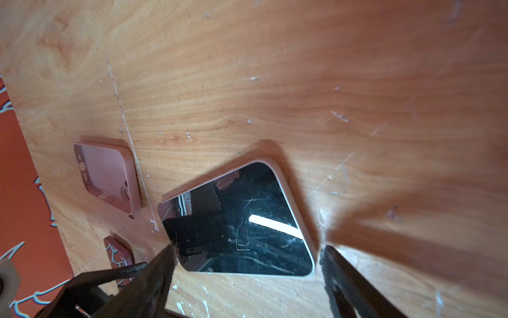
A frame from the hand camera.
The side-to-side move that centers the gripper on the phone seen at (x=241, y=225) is 0.3 centimetres to the left.
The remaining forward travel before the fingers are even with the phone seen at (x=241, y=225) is 2.9 centimetres.
